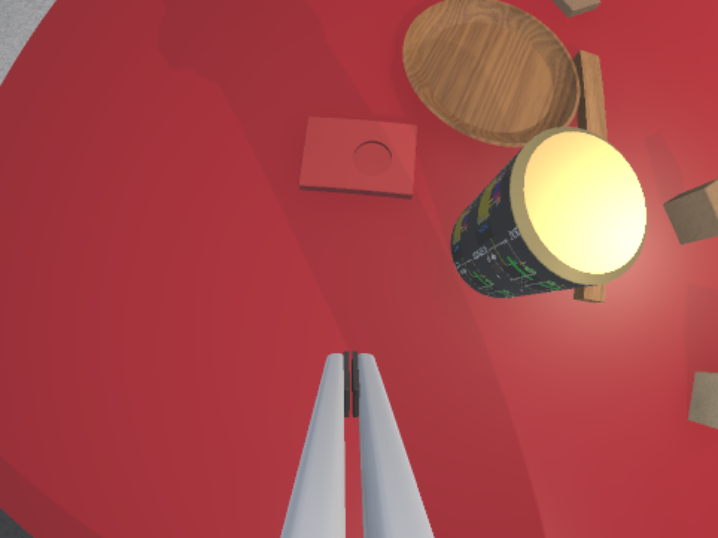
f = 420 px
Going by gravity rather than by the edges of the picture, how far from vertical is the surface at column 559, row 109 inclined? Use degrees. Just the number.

50

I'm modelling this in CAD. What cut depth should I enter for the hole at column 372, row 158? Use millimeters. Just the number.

4

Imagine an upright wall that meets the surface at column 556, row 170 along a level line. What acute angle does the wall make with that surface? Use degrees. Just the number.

90

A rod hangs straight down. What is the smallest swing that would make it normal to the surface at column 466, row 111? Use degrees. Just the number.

1

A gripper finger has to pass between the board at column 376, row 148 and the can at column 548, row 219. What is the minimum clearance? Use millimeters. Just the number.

32

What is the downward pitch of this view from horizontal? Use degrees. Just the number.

83

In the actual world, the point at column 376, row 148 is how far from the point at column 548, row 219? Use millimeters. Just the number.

150

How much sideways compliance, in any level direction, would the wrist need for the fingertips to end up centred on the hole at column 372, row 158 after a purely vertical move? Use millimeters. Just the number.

115

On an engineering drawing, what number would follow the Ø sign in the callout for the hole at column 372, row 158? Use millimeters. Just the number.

25

